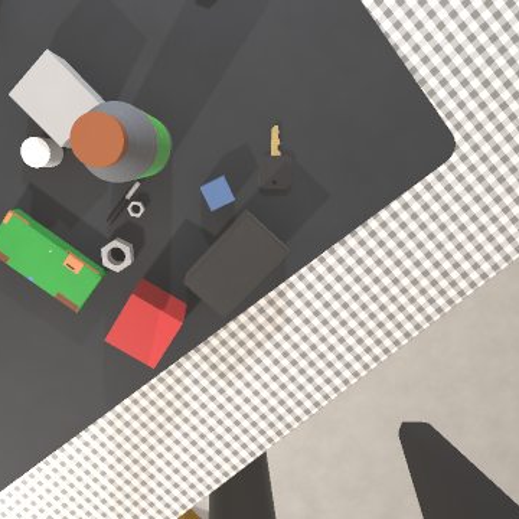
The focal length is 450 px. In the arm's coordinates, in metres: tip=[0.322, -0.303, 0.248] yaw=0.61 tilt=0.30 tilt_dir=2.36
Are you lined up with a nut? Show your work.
Nut: pixel (140, 205)
Spot straight below the gripper: (215, 230)
Gap right in the picture ≈ -0.066 m
Gap up in the picture ≈ 0.021 m
Picture right, in the arm's axes = (cos(yaw), sin(yaw)) = (cos(0.61), sin(0.61)) = (0.820, 0.573)
Picture up, in the arm's axes = (-sin(yaw), cos(yaw)) = (-0.573, 0.820)
Move = gap right · picture right + gap up · picture up = -0.066 · (0.820, 0.573) + 0.021 · (-0.573, 0.820) = (-0.066, -0.021) m
Goal = tip + move = (0.322, -0.303) + (-0.066, -0.021) = (0.256, -0.324) m
Length of the move = √((-0.066)² + (-0.021)²) = 0.069 m
Lined up (within 0.02 m)? 0.069 ≥ 0.02, so no
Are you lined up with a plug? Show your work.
Plug: pixel (121, 205)
Spot straight below the gripper: (215, 230)
Gap right in the picture ≈ -0.081 m
Gap up in the picture ≈ 0.021 m
Picture right, in the arm's axes = (cos(yaw), sin(yaw)) = (cos(0.61), sin(0.61)) = (0.820, 0.573)
Picture up, in the arm's axes = (-sin(yaw), cos(yaw)) = (-0.573, 0.820)
Move = gap right · picture right + gap up · picture up = -0.081 · (0.820, 0.573) + 0.021 · (-0.573, 0.820) = (-0.078, -0.029) m
Goal = tip + move = (0.322, -0.303) + (-0.078, -0.029) = (0.244, -0.332) m
Length of the move = √((-0.078)² + (-0.029)²) = 0.083 m
Lined up (within 0.02 m)? 0.083 ≥ 0.02, so no
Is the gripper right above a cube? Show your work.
Cube: pixel (216, 193)
Spot straight below the gripper: (215, 230)
Gap right in the picture ≈ 0.002 m
Gap up in the picture ≈ 0.034 m
Picture right, in the arm's axes = (cos(yaw), sin(yaw)) = (cos(0.61), sin(0.61)) = (0.820, 0.573)
Picture up, in the arm's axes = (-sin(yaw), cos(yaw)) = (-0.573, 0.820)
Move = gap right · picture right + gap up · picture up = 0.002 · (0.820, 0.573) + 0.034 · (-0.573, 0.820) = (-0.018, 0.029) m
Goal = tip + move = (0.322, -0.303) + (-0.018, 0.029) = (0.304, -0.274) m
Length of the move = √((-0.018)² + 0.029²) = 0.034 m
Lined up (within 0.02 m)? 0.034 ≥ 0.02, so no
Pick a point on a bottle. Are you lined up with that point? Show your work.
Bottle: pixel (111, 142)
Spot straight below the gripper: (215, 230)
Gap right in the picture ≈ -0.056 m
Gap up in the picture ≈ 0.071 m
Picture right, in the arm's axes = (cos(yaw), sin(yaw)) = (cos(0.61), sin(0.61)) = (0.820, 0.573)
Picture up, in the arm's axes = (-sin(yaw), cos(yaw)) = (-0.573, 0.820)
Move = gap right · picture right + gap up · picture up = -0.056 · (0.820, 0.573) + 0.071 · (-0.573, 0.820) = (-0.087, 0.026) m
Goal = tip + move = (0.322, -0.303) + (-0.087, 0.026) = (0.235, -0.277) m
Length of the move = √((-0.087)² + 0.026²) = 0.091 m
Lined up (within 0.02 m)? 0.091 ≥ 0.02, so no
